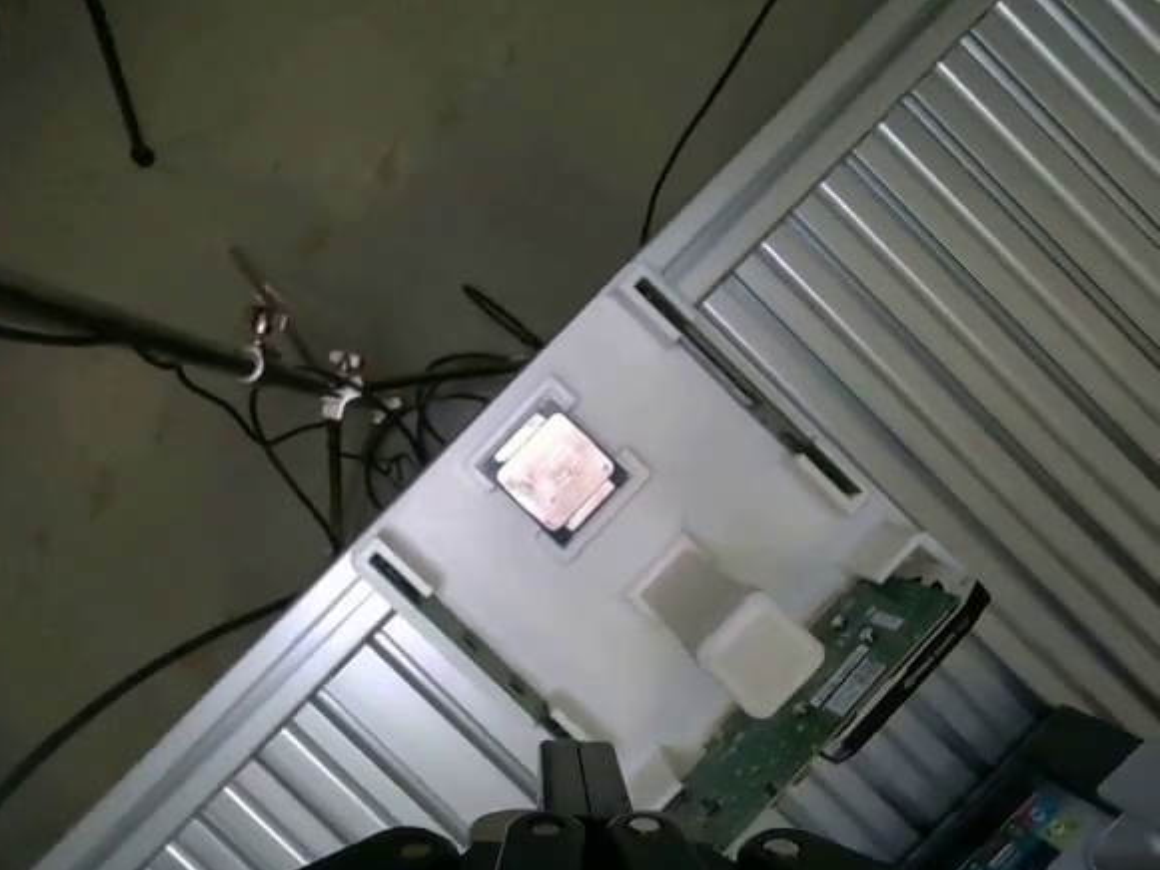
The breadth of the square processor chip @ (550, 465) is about 5.0 cm.
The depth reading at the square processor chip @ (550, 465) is 35.3 cm.
